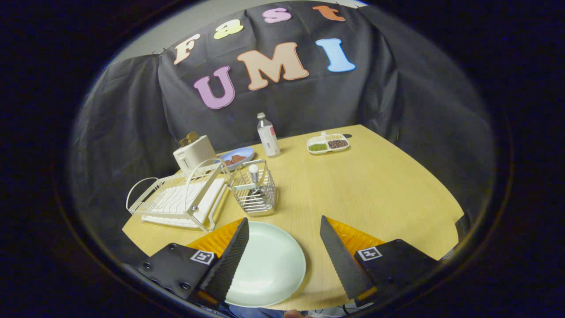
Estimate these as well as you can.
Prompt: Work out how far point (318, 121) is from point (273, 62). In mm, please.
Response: About 491 millimetres.

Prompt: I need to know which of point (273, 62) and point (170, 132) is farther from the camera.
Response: Point (170, 132).

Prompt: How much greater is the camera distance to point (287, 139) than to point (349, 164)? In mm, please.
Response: About 336 millimetres.

